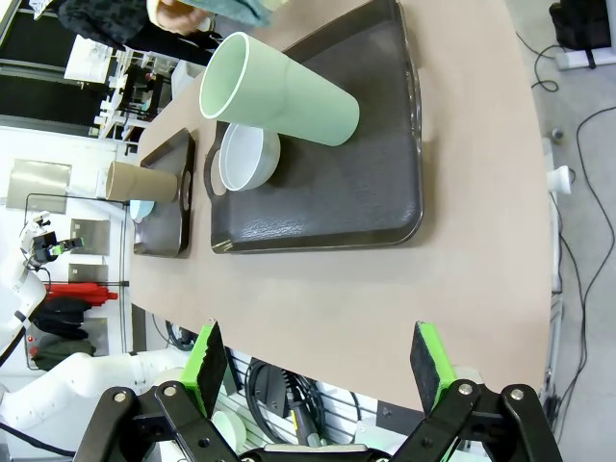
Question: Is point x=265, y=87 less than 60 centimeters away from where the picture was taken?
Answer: yep

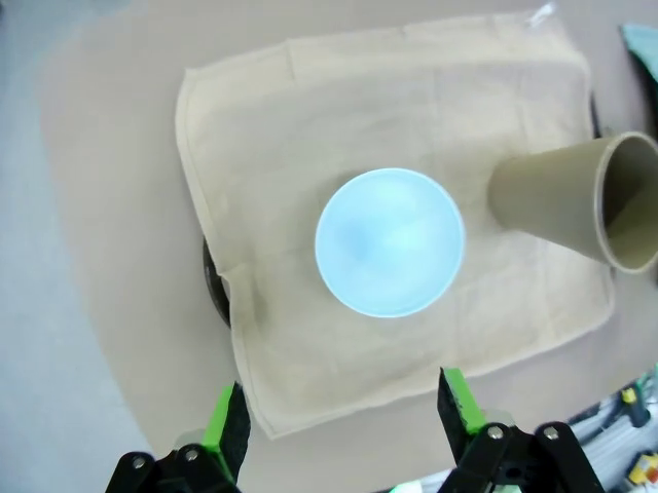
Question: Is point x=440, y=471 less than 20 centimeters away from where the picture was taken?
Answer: nope

